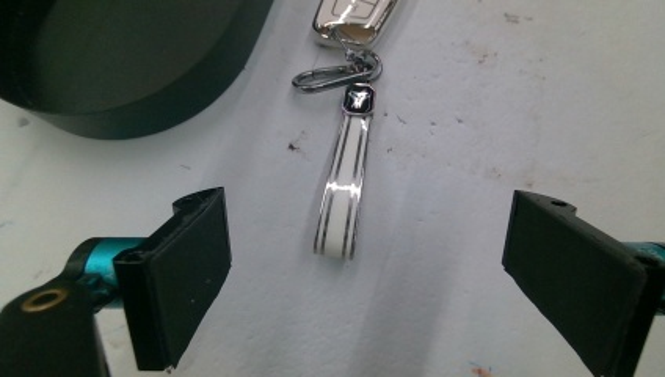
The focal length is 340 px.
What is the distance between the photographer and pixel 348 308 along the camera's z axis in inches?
6.20

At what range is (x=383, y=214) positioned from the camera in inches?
6.65

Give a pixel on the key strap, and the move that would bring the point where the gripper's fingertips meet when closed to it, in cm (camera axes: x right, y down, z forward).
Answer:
(342, 192), offset (-0.5, -0.6, 3.8)

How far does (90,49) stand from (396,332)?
23.5 cm

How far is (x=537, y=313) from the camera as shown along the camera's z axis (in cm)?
15.3

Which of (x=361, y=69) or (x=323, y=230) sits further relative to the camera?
(x=361, y=69)

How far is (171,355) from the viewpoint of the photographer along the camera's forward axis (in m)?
0.07

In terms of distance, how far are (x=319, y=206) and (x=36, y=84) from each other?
182mm

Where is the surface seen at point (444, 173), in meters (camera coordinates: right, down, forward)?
(0.057, -0.008, 0.173)

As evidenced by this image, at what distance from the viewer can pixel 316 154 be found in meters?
0.18

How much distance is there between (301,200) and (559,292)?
0.389ft

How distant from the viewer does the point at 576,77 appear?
18.4 cm

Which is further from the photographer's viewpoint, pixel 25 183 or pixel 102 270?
pixel 25 183

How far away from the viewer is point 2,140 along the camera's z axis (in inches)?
7.57

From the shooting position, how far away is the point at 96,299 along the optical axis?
0.222 feet

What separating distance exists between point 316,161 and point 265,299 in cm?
7.3

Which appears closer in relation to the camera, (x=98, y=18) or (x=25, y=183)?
(x=25, y=183)

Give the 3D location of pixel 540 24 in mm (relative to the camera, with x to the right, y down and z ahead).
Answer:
(119, -94, 194)
